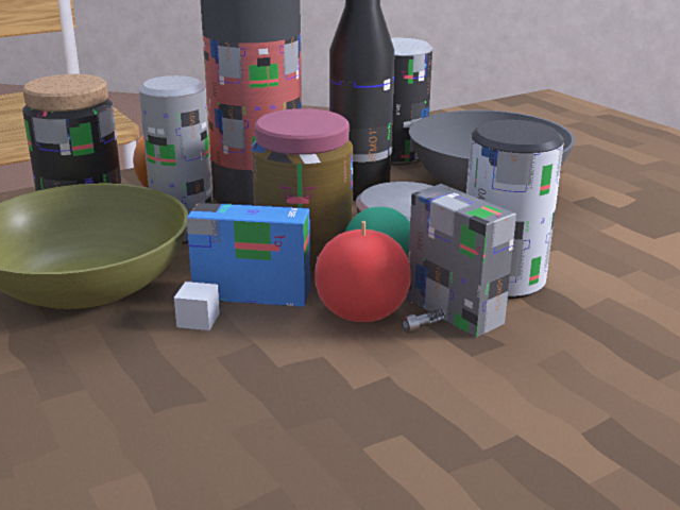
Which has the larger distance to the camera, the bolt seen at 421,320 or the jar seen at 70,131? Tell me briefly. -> The jar, by depth.
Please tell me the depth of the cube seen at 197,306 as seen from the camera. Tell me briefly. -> Roughly 23.2 inches.
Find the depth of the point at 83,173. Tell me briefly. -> About 28.1 inches.
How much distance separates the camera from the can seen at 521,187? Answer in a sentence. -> It's about 23.4 inches away.
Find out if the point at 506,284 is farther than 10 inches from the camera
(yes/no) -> Yes.
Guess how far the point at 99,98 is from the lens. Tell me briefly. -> Estimated at 27.8 inches.
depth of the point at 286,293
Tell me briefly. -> About 24.5 inches.
